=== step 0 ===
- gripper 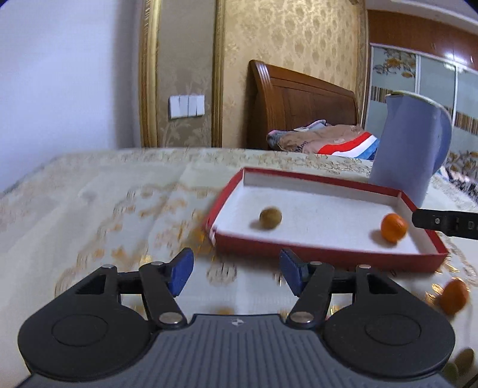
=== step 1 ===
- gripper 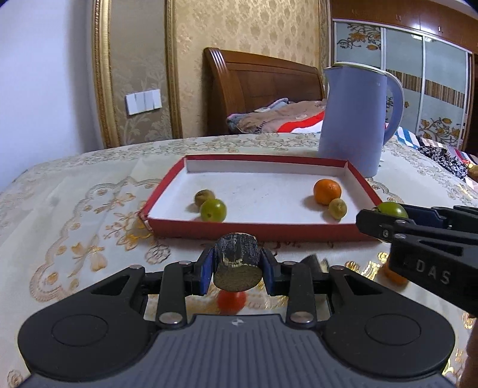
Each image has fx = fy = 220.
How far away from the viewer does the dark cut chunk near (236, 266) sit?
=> Close to 13.2 cm.
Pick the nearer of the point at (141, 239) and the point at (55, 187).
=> That would be the point at (141, 239).
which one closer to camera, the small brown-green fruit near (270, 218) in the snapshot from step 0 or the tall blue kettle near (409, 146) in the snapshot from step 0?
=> The small brown-green fruit is nearer.
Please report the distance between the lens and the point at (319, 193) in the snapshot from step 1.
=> Close to 32.0 cm.
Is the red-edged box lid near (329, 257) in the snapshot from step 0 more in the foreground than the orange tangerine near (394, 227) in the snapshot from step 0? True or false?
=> True
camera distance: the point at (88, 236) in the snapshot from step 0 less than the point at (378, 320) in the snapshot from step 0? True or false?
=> False
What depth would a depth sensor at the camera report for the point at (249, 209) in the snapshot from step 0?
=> Around 33.9 cm.
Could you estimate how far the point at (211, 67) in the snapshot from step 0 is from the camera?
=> 90.7 cm.
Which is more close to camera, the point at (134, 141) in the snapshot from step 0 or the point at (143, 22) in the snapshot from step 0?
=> The point at (143, 22) in the snapshot from step 0 is the nearer one.
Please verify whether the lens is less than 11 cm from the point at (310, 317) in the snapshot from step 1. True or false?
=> True
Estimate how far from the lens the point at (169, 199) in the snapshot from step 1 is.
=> Close to 33.6 cm.
